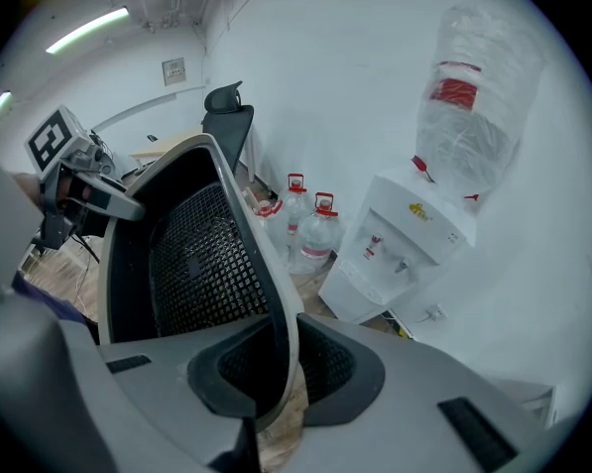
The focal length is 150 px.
real distance the surface at column 396, row 132 to the surface at column 257, row 193 (cm) ... 150.1
nearest to cam (the surface at column 257, row 193|the surface at column 324, row 164) ... surface at column 324, row 164
nearer item, the surface at column 296, row 250 vs the surface at column 405, row 242 ... surface at column 405, row 242
the surface at column 279, row 228 depth (cm) ... 81.5
estimated depth of the surface at column 396, row 132 (cm) ... 45.9
the surface at column 304, row 276 camera distance (cm) ... 105.2
